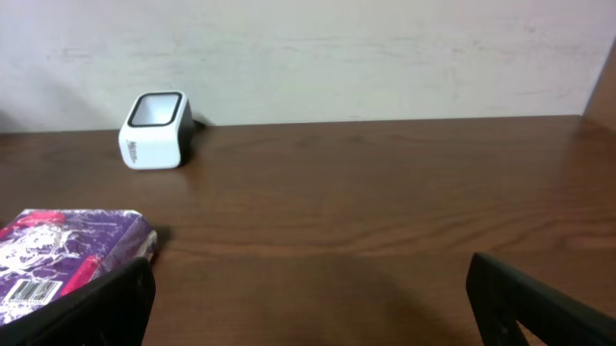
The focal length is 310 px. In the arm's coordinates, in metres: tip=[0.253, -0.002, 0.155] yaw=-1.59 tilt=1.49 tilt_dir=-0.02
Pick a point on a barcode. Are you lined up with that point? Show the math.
Barcode: pixel (31, 292)
Where the gripper would land, going straight down: below the image
Gap right in the image: about -0.203 m
Gap up in the image: about 0.085 m
Image right, in the arm's axes = (cos(yaw), sin(yaw)) = (cos(-1.59), sin(-1.59)) = (-0.019, -1.000)
Image up, in the arm's axes = (-sin(yaw), cos(yaw)) = (1.000, -0.019)
Move = gap right * image right + gap up * image up = -0.203 * (-0.019, -1.000) + 0.085 * (1.000, -0.019) = (0.089, 0.201) m
Target = tip + move = (0.253, -0.002) + (0.089, 0.201) = (0.342, 0.199) m
Length of the move = sqrt(0.089^2 + 0.201^2) = 0.220 m
Lined up (within 0.02 m)? 0.220 >= 0.02, so no
